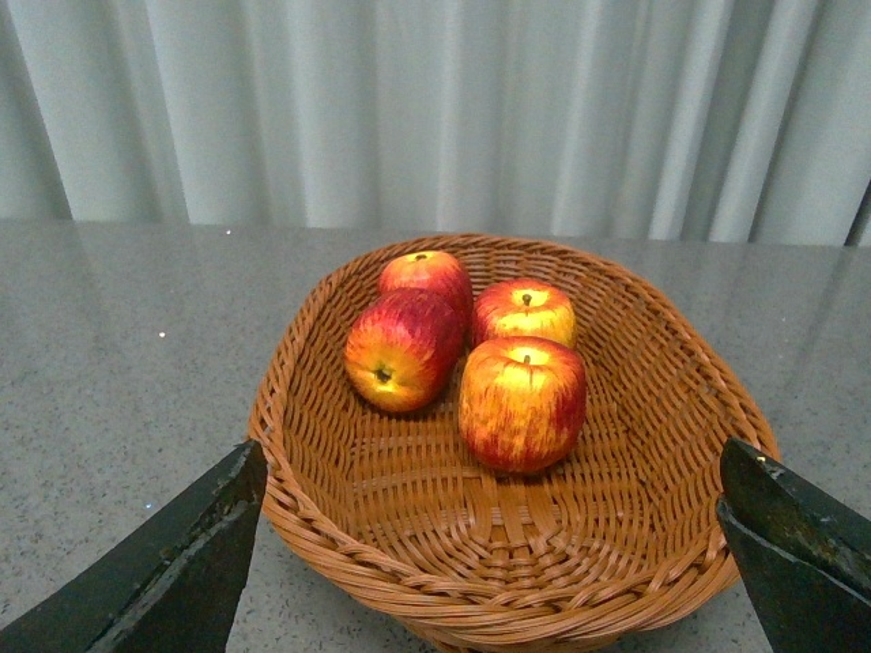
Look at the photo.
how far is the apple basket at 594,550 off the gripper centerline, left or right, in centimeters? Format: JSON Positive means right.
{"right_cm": 6.4}
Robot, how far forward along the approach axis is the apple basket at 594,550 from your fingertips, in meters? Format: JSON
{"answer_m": 0.087}
